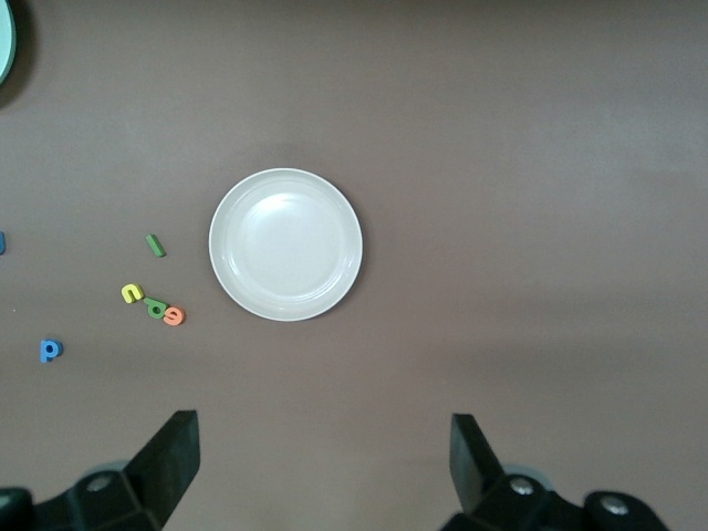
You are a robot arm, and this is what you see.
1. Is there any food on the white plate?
No, it's empty.
2. depth of the surface at (173, 293)
Answer in cm. Round it.
Looks like 59 cm.
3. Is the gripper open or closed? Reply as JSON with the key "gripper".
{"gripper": "open"}
4. Measure the surface at (68, 508) to the spot near (284, 245), straight line. Answer in cm. Round it.
48 cm or so.
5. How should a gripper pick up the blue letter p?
Pinch it gently by its sides.
6. What's the z-distance of the spot near (284, 245) from the camera? Answer in cm. Round it.
The camera is 57 cm from the spot near (284, 245).
